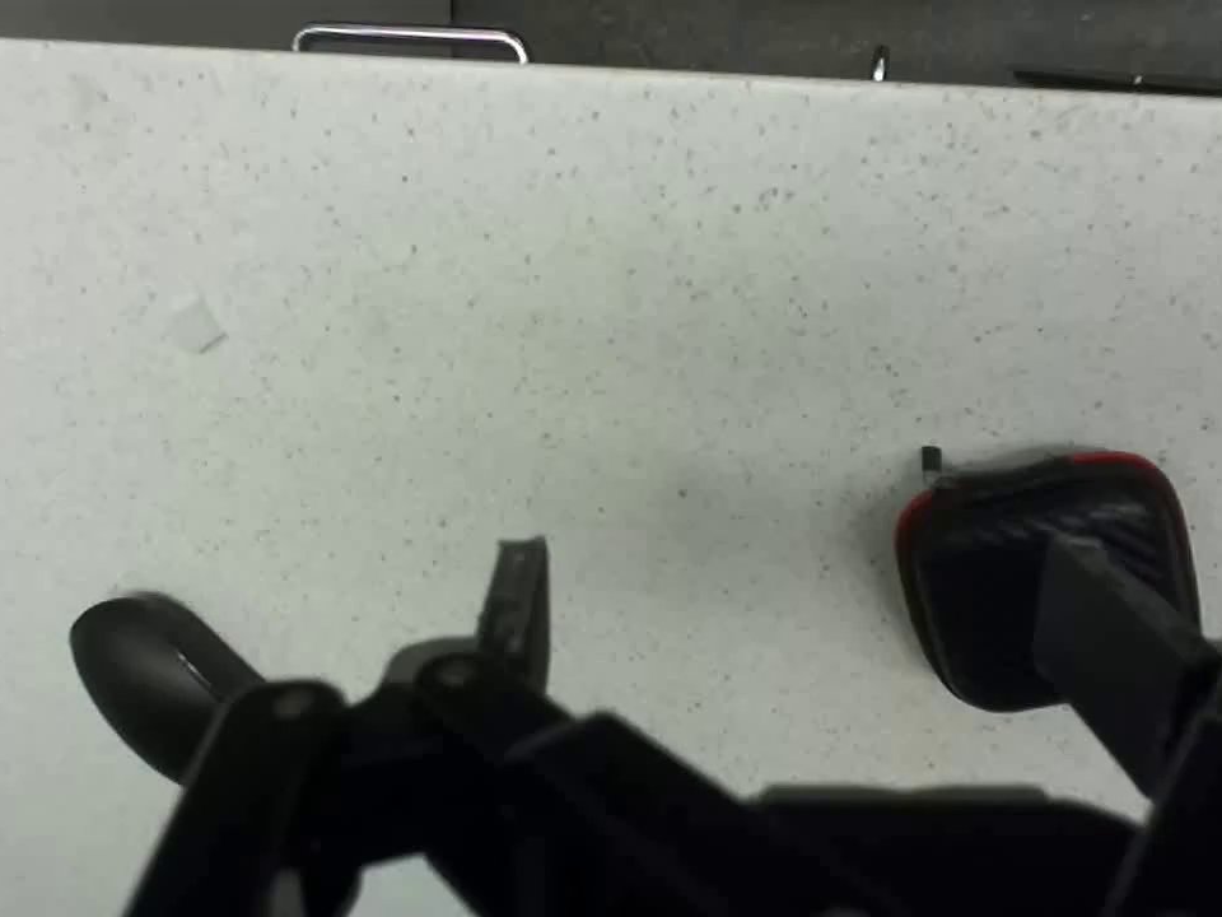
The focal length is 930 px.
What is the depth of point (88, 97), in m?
0.30
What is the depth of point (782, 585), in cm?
30.9
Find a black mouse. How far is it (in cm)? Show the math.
Location: (162, 670)
Edges: (108, 721), (203, 622)
Size in pixels = √((203 - 108)² + (721 - 622)²) = 137 px
True size ≈ 5.5 cm
Depth = focal length · true size / size in pixels = 930 · 5.5 / 137 = 37.3 cm
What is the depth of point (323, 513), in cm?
34.6
